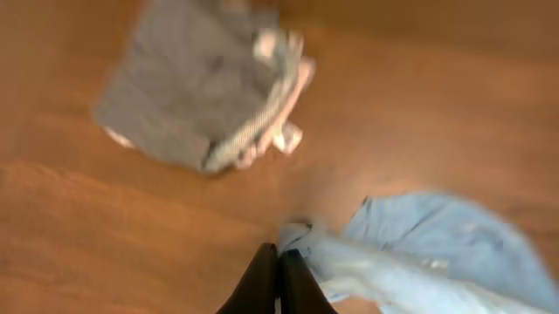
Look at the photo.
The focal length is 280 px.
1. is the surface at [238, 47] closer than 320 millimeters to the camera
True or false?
False.
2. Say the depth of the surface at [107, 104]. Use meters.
The depth is 0.412 meters.
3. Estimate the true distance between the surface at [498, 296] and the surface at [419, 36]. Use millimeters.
That's roughly 410 millimeters.
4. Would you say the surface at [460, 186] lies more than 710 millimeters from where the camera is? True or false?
False.
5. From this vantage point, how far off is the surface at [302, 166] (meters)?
Maybe 0.449 meters.
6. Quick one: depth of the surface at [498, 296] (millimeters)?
Its depth is about 372 millimeters.
